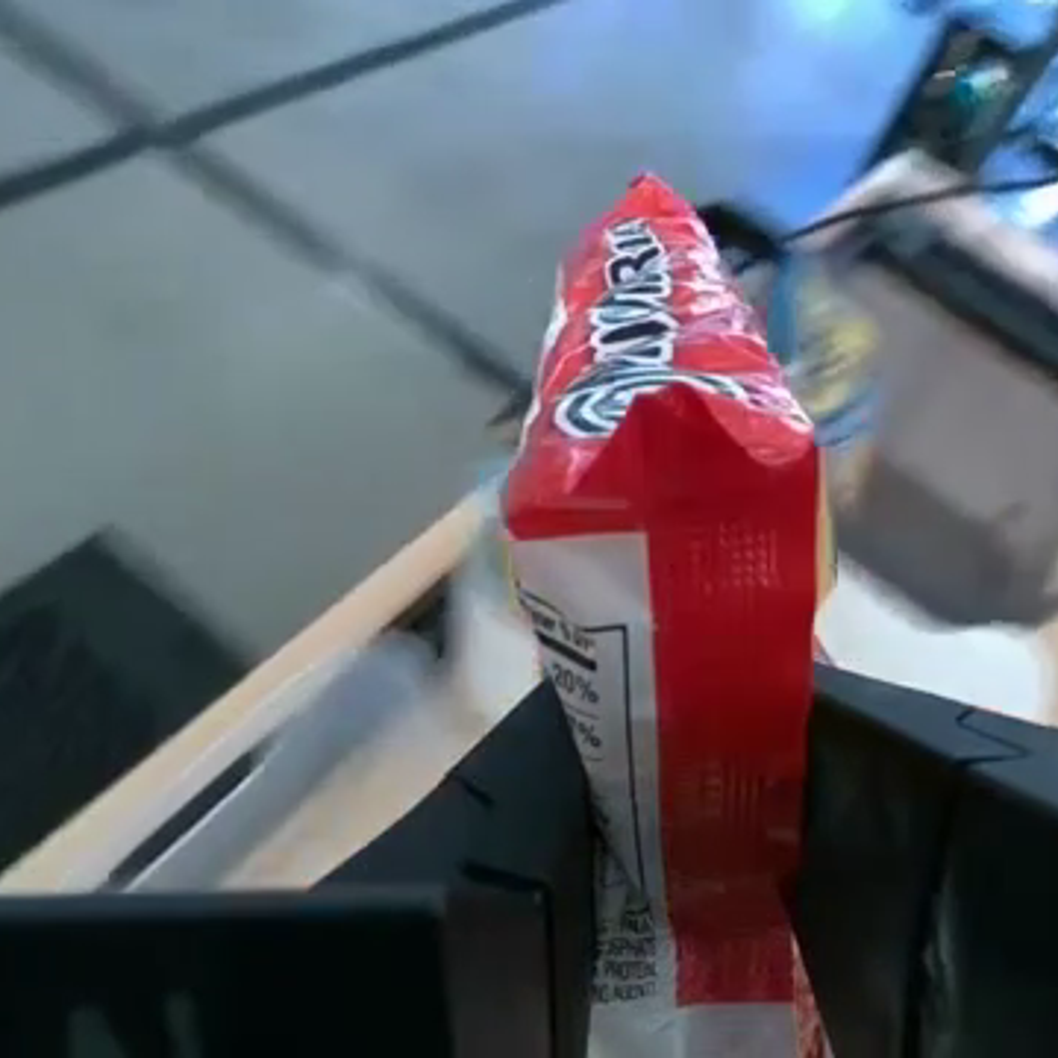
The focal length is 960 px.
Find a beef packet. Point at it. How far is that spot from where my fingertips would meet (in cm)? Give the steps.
Where the fingertips would meet: pixel (677, 706), depth ≈ 11.0 cm
Beef packet: pixel (659, 501), depth ≈ 7.2 cm
Forward = object depth - fingertip depth = 7.2 - 11.0 = -3.8 cm
Right of the fingertips ≈ -0.5 cm
Down from the fingertips ≈ -2.2 cm
Straight-line distance = √(forward² + right² + down²) = √((-3.8)² + (-0.5)² + (-2.2)²) = 4.4 cm
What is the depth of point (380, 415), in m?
1.531
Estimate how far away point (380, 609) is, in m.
0.366
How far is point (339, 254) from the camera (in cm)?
173.1
